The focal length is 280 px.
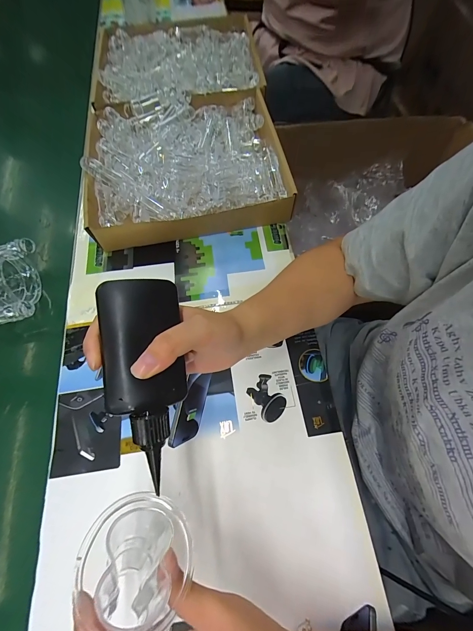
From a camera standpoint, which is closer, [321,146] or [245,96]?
[245,96]

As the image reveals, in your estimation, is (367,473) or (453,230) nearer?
(453,230)

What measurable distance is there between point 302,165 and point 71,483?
0.85m

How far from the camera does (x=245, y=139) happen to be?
0.48 meters

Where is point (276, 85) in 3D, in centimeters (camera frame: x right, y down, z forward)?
(10.8, -62.3, 77.5)

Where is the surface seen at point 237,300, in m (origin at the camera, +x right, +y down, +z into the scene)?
(0.001, -0.021, 0.401)

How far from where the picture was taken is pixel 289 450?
0.32 m

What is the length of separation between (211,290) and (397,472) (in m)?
0.33

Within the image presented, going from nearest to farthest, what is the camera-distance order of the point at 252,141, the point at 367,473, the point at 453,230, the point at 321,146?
the point at 453,230 < the point at 367,473 < the point at 252,141 < the point at 321,146

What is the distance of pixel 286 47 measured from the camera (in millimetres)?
731

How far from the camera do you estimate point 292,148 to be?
29.32 inches

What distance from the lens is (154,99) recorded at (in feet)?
1.64

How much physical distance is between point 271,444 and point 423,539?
229mm

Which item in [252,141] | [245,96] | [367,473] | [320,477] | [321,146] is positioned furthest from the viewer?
[321,146]

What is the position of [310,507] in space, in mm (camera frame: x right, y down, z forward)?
(78, 203, 298)

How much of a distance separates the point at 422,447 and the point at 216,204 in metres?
0.38

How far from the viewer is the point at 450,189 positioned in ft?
0.77

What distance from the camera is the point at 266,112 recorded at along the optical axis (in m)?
0.48

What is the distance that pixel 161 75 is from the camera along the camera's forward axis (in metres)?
0.56

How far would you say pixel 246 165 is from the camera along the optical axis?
1.384ft

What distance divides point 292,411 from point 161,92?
1.844 feet

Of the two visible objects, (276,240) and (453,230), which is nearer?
(453,230)

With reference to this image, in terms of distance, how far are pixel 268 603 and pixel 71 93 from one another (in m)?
1.40
